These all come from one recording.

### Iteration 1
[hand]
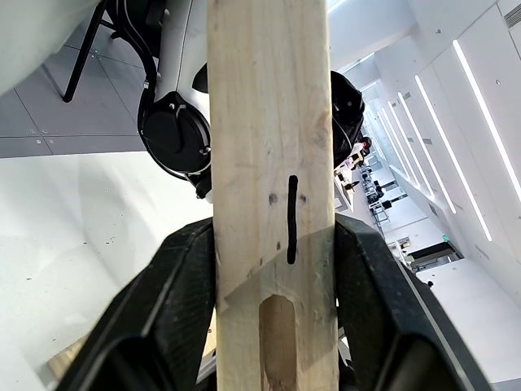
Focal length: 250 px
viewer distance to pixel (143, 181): 13.1 in

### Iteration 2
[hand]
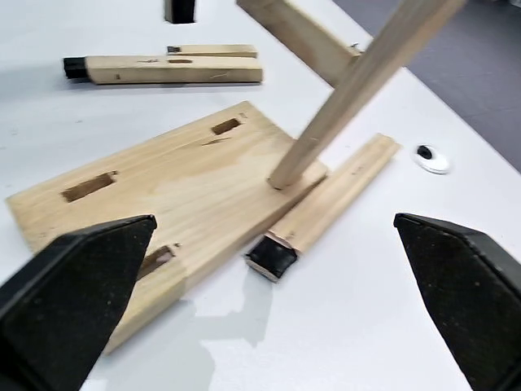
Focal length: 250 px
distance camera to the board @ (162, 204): 8.3 in
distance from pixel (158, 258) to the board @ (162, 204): 1.8 in
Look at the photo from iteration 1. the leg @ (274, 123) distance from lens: 3.1 in
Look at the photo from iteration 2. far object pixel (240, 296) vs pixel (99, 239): pixel (240, 296)
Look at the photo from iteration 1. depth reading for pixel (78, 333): 8.0 in
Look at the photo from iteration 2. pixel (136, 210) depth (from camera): 8.0 in
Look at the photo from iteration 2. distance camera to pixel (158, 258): 7.6 in
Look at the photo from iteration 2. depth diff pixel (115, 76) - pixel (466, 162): -1.9 in
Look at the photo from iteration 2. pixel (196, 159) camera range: 9.6 in
